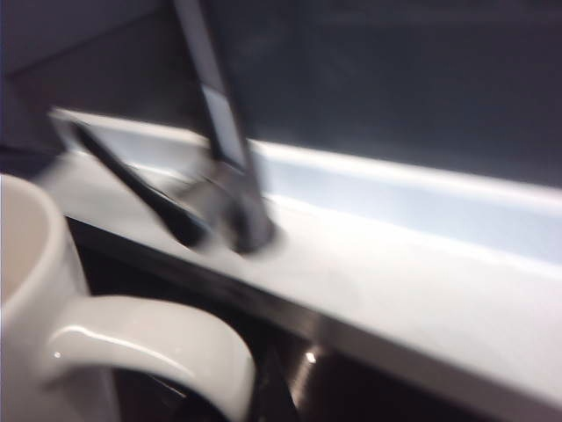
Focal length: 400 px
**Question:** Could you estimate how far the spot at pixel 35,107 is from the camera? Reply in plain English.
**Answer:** Its depth is about 54.5 centimeters.

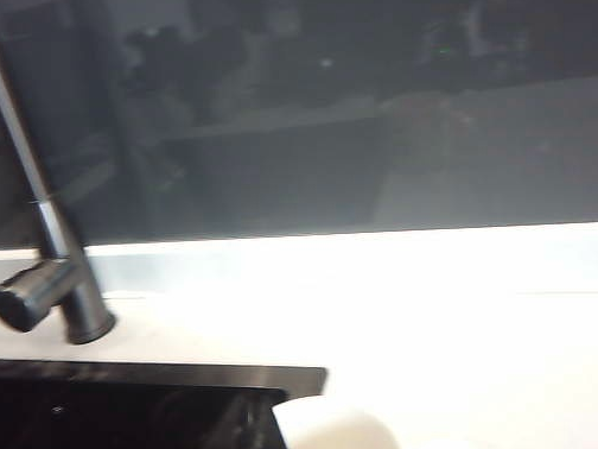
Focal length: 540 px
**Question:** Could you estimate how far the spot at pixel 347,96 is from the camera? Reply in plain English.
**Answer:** Its depth is about 43.5 centimeters.

